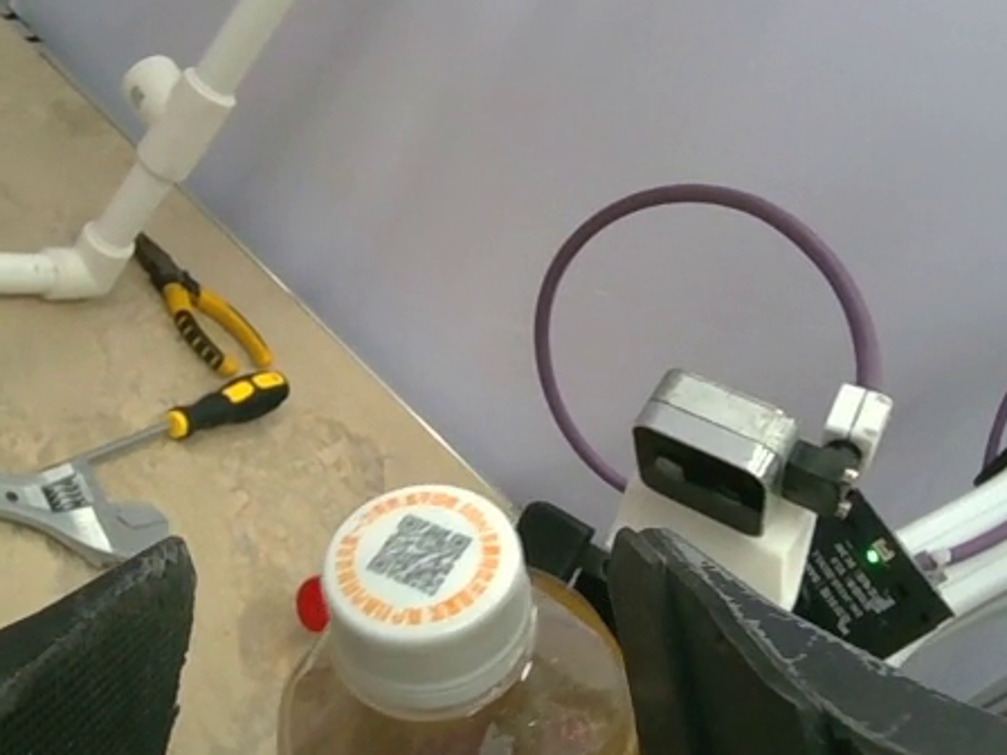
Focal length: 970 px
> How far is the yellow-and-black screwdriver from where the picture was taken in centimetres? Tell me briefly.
The yellow-and-black screwdriver lies at roughly 65.2 cm from the camera.
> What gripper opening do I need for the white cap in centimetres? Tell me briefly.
The real-world width of the white cap is close to 2.9 cm.
